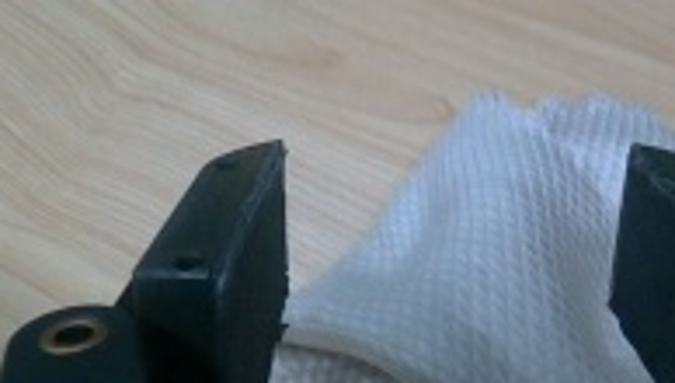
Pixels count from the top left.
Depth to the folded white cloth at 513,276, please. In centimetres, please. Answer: 13.6cm.
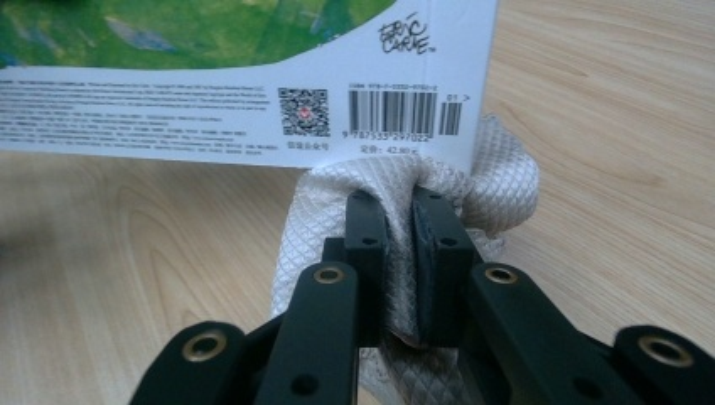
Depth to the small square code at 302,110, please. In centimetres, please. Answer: 10.7cm.
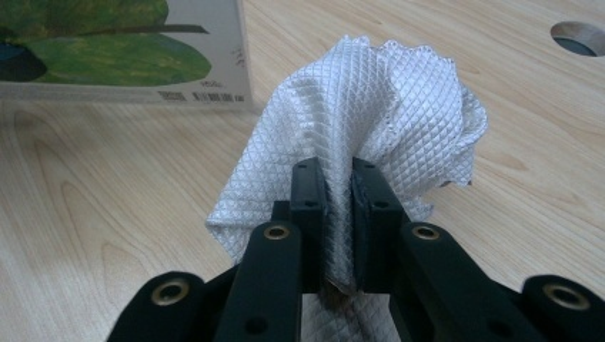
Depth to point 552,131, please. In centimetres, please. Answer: 21.8cm.
